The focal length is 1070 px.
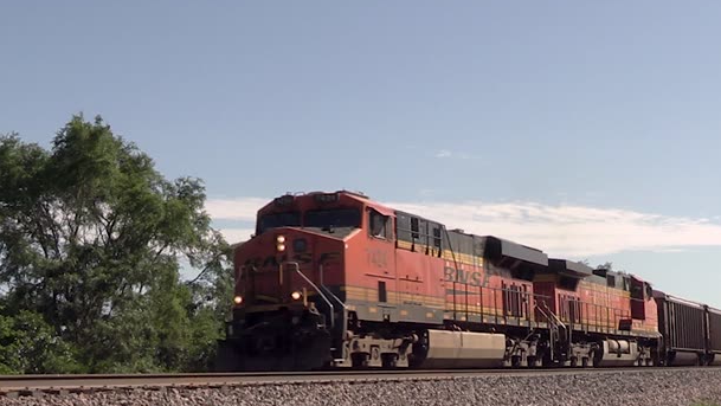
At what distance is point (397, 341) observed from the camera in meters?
22.6

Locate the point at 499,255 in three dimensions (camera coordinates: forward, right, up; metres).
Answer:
(28.64, 3.73, -1.40)

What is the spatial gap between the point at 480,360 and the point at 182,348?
2193cm

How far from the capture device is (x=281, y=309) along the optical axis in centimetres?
2102

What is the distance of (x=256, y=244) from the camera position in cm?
2249

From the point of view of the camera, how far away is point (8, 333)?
119 feet

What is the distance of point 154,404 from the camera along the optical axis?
11.8 meters

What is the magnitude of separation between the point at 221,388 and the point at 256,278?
8.64m

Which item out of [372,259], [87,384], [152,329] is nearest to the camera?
[87,384]

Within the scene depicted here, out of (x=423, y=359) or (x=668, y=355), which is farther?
(x=668, y=355)

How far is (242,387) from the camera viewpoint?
44.2 ft

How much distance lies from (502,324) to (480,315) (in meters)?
1.71

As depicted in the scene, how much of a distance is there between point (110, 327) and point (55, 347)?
127 inches

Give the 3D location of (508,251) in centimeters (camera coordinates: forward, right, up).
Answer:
(2875, 400, -132)

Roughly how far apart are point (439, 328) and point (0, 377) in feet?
39.3

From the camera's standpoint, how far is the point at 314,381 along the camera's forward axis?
1507 cm

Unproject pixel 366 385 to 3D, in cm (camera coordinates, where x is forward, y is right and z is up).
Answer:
(1538, 10, -261)

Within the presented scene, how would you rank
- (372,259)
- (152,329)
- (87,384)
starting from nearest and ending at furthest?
(87,384), (372,259), (152,329)

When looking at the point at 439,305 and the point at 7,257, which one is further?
the point at 7,257

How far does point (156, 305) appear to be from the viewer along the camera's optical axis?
44750 millimetres

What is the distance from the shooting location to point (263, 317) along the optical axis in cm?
2146

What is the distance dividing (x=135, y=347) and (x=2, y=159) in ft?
32.6

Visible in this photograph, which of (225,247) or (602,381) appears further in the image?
(225,247)
